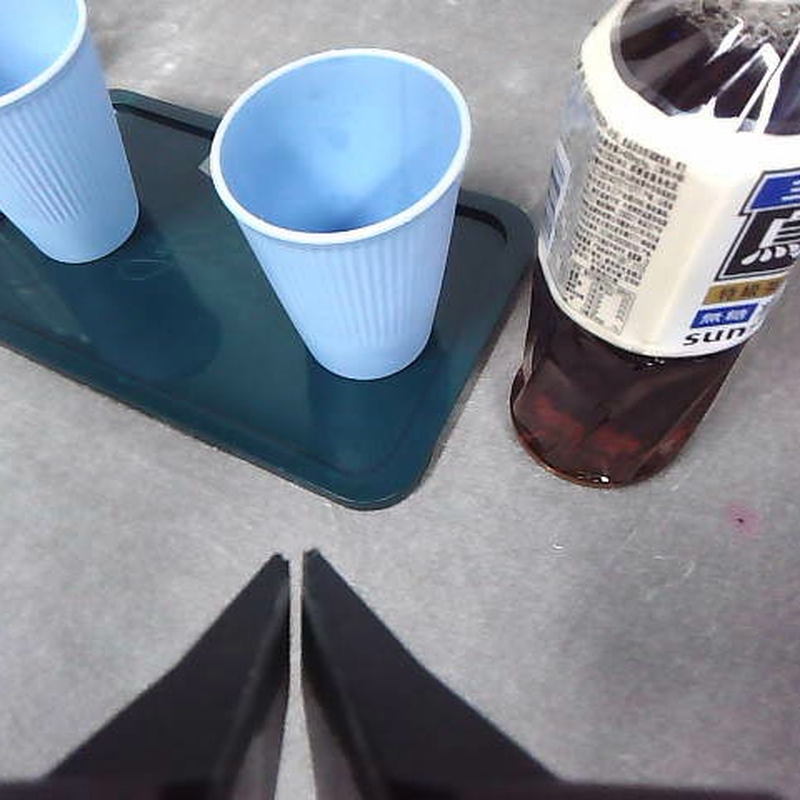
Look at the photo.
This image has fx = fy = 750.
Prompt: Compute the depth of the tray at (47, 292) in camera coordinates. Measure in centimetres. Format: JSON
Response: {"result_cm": 36.4}

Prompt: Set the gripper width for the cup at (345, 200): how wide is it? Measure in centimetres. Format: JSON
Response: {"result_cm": 7.9}

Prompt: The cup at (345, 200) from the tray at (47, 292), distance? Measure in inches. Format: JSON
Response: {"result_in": 6.1}

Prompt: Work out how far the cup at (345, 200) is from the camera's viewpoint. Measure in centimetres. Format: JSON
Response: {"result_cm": 30.2}

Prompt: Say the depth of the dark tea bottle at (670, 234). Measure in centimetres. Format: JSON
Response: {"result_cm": 16.2}

